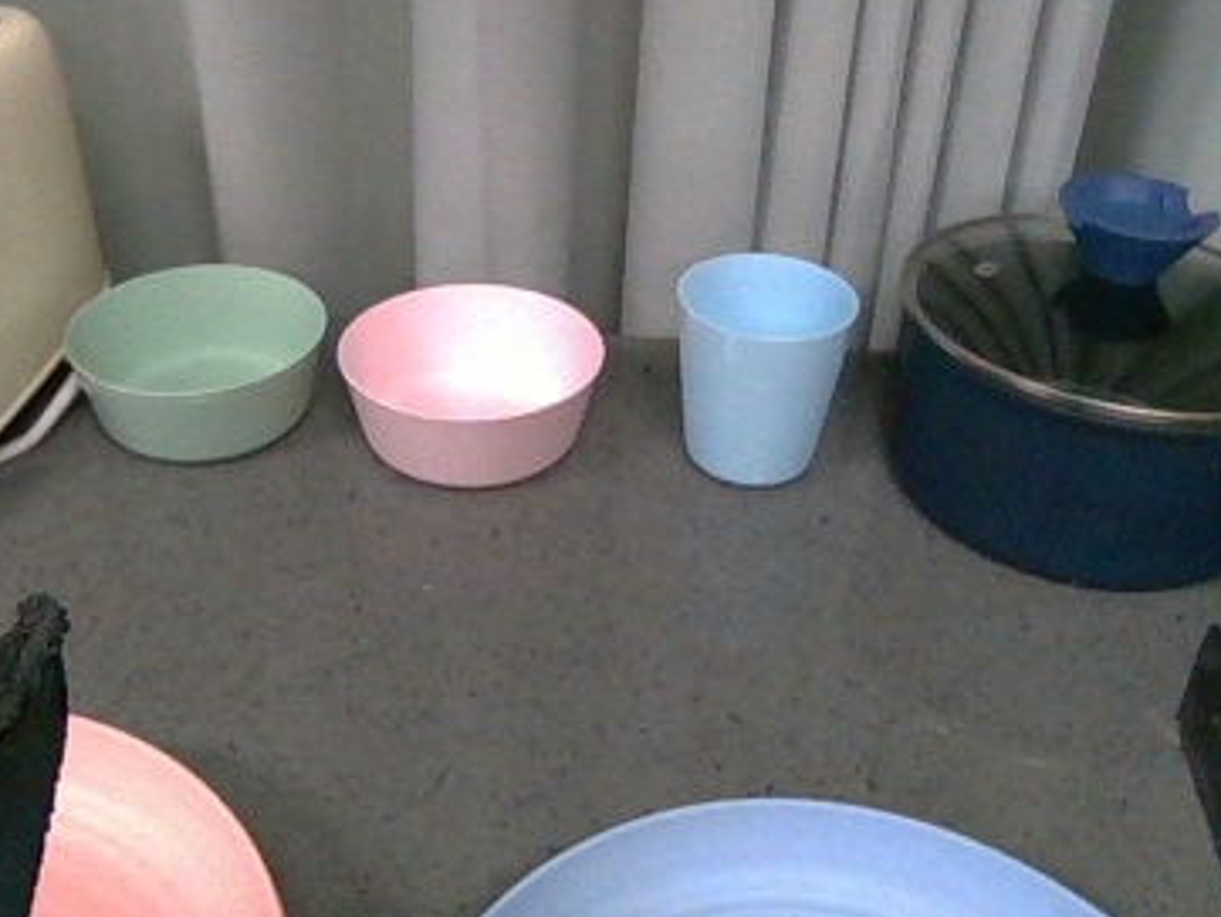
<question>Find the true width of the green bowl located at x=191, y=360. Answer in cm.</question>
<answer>10.9</answer>
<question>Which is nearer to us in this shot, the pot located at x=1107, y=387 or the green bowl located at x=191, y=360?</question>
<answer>pot</answer>
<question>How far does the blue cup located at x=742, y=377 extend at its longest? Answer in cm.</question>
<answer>10.1</answer>
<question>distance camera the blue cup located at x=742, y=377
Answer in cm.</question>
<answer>54.4</answer>
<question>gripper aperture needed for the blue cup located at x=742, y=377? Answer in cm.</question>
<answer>6.5</answer>
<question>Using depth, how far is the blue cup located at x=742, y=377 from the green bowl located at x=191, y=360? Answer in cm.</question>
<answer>26.9</answer>
